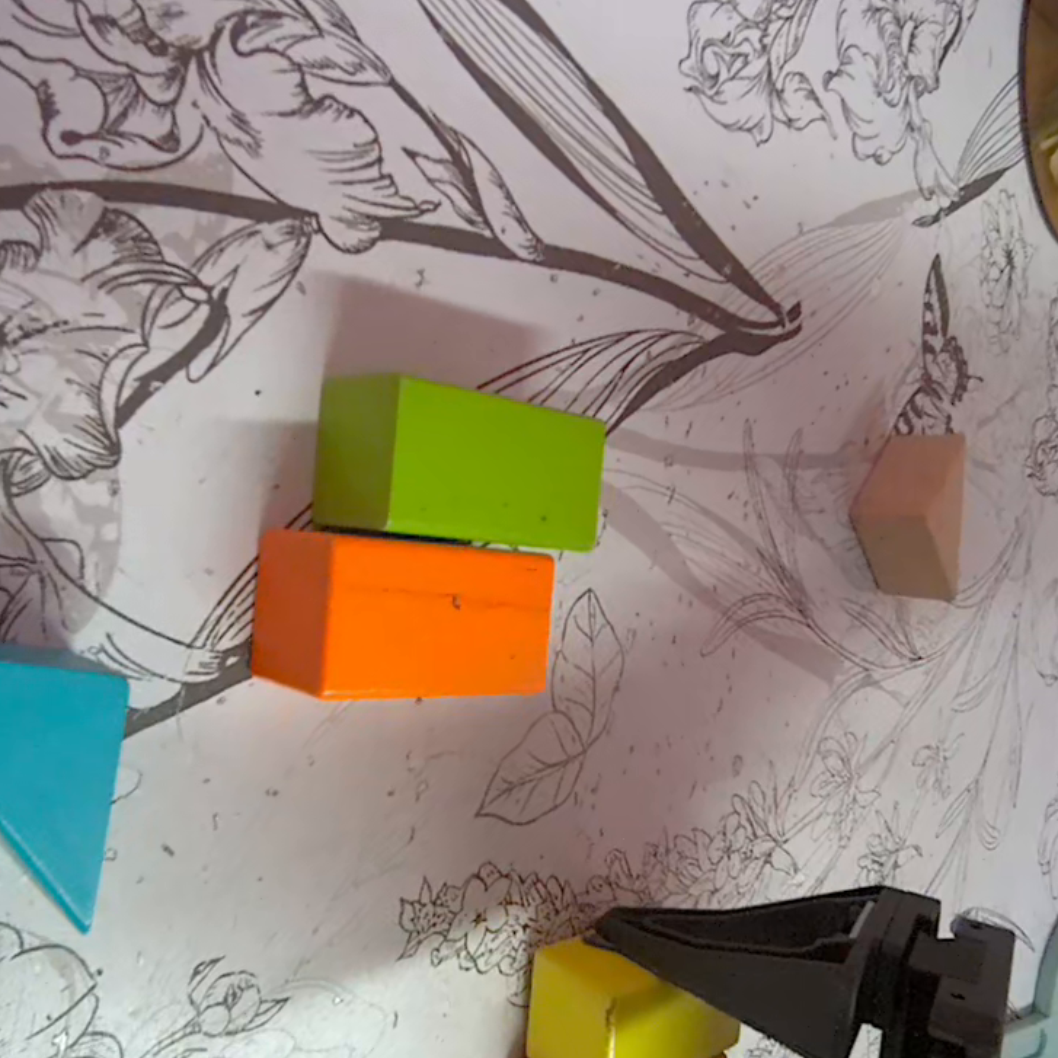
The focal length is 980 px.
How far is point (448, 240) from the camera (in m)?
0.237
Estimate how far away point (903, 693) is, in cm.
40.3
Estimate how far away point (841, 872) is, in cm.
38.0
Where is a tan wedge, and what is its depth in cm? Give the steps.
Position in the image: (911, 512)
Edge pixels: (850, 512), (963, 518)
Span in pixels = √((963 - 850)² + (518 - 512)²) = 113 px
Real span ≈ 3.9 cm
Distance = focal length × real span / span in pixels = 980 × 3.9 / 113 = 33.8 cm
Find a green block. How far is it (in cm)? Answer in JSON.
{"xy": [456, 462], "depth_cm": 20.5}
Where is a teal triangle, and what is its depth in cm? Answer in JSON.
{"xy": [5, 742], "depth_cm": 15.1}
